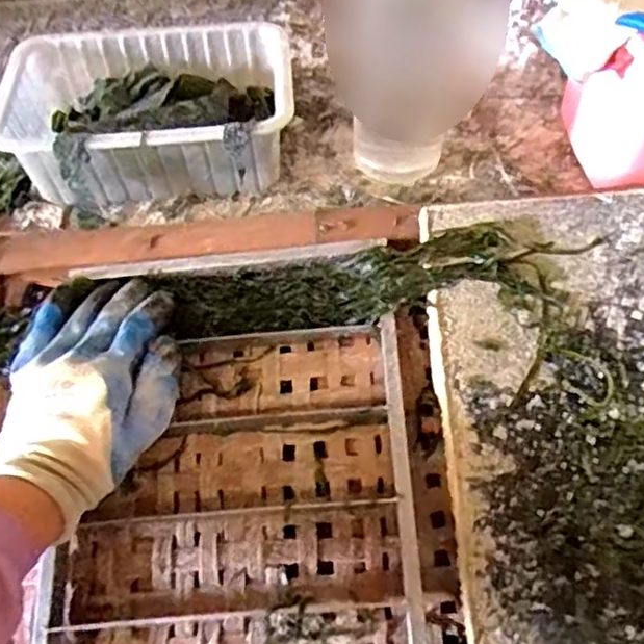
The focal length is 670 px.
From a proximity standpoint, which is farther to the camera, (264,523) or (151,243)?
(151,243)

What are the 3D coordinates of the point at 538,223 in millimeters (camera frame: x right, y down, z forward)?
(160, -73, 498)

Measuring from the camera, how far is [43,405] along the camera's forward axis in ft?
1.432

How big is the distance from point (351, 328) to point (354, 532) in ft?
0.473

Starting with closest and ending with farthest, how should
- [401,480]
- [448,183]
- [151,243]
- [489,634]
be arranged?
[489,634]
[401,480]
[151,243]
[448,183]

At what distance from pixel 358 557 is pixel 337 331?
160mm

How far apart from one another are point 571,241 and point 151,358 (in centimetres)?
31.2

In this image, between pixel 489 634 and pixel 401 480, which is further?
pixel 401 480

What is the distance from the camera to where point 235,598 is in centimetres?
43.8

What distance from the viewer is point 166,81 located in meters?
0.639

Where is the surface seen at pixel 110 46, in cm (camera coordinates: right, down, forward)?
(-20.2, -26.4, 66.5)

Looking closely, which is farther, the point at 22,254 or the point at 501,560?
the point at 22,254

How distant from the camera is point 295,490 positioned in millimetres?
467

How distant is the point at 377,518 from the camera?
1.483ft

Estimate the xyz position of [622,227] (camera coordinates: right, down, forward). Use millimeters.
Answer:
(219, -69, 490)

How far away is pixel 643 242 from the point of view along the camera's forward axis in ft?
1.588

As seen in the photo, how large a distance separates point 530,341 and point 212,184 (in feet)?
1.090

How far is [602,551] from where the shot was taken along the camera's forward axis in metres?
0.385

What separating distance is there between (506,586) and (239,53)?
0.547 m

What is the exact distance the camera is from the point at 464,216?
50.9 centimetres

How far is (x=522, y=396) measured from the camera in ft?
1.474

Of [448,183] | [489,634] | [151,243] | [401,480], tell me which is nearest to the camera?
[489,634]

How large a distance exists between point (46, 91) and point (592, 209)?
512mm
